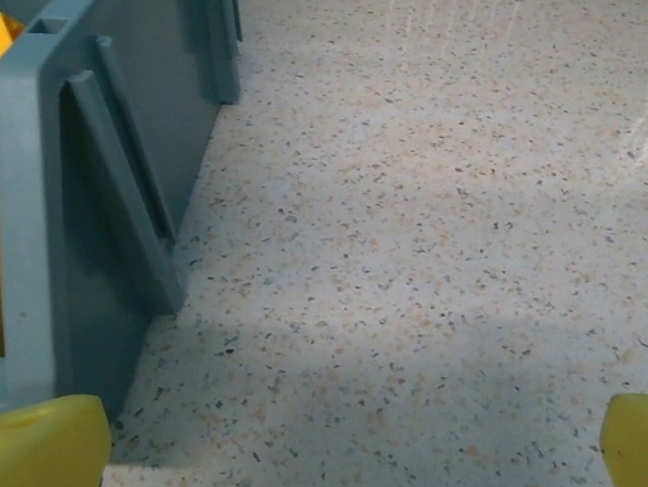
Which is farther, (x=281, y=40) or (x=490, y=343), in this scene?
(x=281, y=40)

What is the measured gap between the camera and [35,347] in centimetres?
10.9

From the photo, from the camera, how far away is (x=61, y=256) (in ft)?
0.360

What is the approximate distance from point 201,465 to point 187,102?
14.2 cm

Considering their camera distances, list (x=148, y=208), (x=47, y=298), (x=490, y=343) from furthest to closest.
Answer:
(x=490, y=343), (x=148, y=208), (x=47, y=298)

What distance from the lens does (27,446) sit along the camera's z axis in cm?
7.4

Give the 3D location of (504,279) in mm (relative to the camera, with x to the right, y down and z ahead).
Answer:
(77, 15, 210)

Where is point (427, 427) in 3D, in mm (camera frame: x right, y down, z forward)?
(35, 63, 170)

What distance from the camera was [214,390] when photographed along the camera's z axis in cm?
17.8

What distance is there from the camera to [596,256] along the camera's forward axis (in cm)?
21.8

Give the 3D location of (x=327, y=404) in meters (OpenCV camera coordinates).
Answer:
(0.002, 0.056, 0.175)

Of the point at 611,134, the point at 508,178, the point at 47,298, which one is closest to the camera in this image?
the point at 47,298

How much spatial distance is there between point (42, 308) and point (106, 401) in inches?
2.52

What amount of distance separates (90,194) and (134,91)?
0.042 m

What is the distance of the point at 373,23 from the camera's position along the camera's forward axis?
349 millimetres

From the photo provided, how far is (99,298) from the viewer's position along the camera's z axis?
0.474ft

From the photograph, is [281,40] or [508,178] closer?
[508,178]

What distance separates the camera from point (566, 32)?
0.347m

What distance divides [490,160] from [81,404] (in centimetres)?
22.5

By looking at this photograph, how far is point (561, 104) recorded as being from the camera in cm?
29.1

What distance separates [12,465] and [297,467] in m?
0.106

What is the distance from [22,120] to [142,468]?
0.114m

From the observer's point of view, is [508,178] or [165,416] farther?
[508,178]
